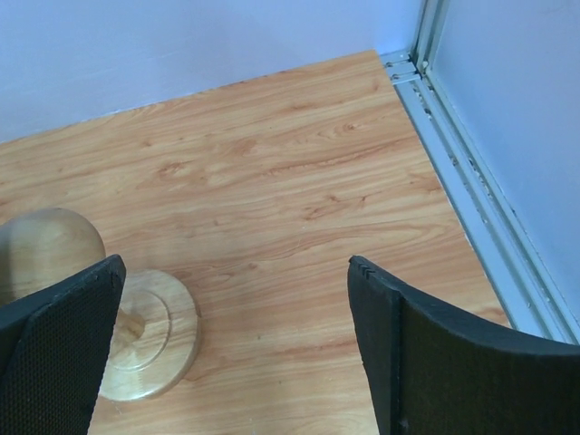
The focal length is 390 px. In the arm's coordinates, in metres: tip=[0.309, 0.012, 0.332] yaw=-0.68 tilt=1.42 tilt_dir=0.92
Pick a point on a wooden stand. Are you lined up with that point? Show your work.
Wooden stand: pixel (48, 244)
Where the gripper would land, going straight down: (295, 385)
Gap right in the image ≈ -0.159 m
Gap up in the image ≈ 0.067 m
Image right, in the arm's axes = (cos(yaw), sin(yaw)) = (cos(-0.68), sin(-0.68)) = (0.778, -0.629)
Image up, in the arm's axes = (-sin(yaw), cos(yaw)) = (0.629, 0.778)
Move = gap right * image right + gap up * image up = -0.159 * (0.778, -0.629) + 0.067 * (0.629, 0.778) = (-0.082, 0.152) m
New position = tip + move = (0.309, 0.012) + (-0.082, 0.152) = (0.227, 0.164) m
Distance to move = sqrt((-0.082)^2 + 0.152^2) = 0.173 m
Lined up (within 0.02 m)? 0.173 >= 0.02, so no
